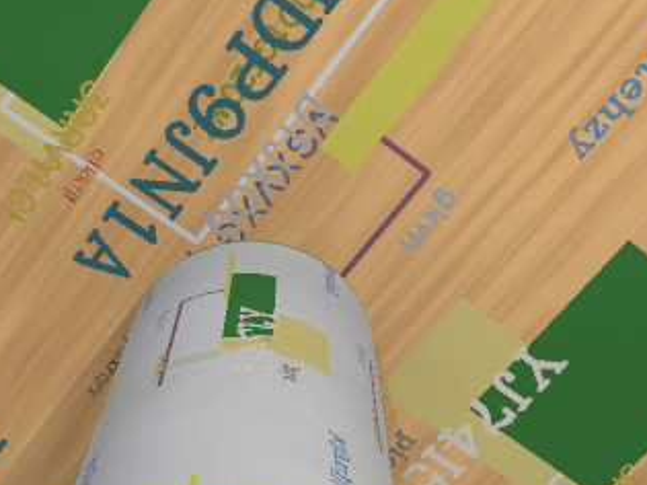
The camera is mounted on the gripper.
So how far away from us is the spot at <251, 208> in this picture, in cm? 26.7 cm
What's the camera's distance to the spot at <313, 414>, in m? 0.192 m
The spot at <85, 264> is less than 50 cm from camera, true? yes
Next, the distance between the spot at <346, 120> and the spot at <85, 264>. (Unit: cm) 7.9 cm
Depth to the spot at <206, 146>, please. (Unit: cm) 26.1 cm
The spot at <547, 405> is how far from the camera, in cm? 29.0 cm
